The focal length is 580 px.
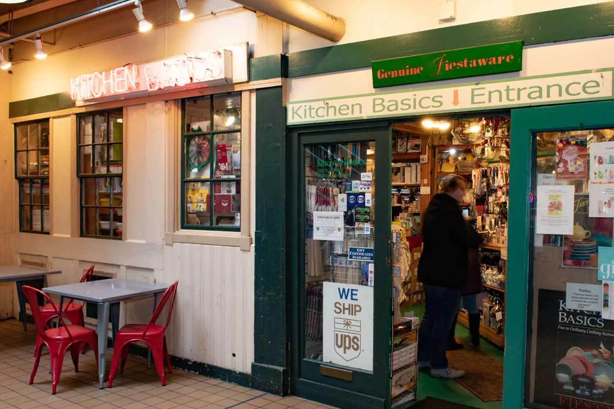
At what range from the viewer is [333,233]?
4.93 m

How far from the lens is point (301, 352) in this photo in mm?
5116

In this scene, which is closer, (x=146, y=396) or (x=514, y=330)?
(x=514, y=330)

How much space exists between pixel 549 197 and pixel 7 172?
7628 mm

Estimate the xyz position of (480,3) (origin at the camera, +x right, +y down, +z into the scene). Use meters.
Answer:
(1.23, -1.43, 4.10)

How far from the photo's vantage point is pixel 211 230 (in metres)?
5.87

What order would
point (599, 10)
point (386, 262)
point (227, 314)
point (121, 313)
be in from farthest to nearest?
point (121, 313)
point (227, 314)
point (386, 262)
point (599, 10)

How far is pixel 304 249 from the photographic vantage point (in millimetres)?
5128

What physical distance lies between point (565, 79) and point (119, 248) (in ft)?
16.6

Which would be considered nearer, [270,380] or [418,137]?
[270,380]

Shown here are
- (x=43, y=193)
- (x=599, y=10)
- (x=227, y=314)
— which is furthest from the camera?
(x=43, y=193)

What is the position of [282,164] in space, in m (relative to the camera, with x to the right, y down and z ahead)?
(-0.21, -0.35, 5.15)

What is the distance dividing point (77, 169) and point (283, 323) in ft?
12.6

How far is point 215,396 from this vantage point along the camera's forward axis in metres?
5.18

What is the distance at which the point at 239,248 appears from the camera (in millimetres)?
5493

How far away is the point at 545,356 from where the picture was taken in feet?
12.4

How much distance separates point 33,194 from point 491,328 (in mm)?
6501

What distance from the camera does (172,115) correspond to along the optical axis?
6.16m

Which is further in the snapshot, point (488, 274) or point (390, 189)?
point (488, 274)

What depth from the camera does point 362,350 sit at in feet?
15.5

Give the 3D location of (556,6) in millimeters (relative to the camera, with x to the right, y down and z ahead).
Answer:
(1637, -1297, 3765)

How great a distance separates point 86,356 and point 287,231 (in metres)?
3.17

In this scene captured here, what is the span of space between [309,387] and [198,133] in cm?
279
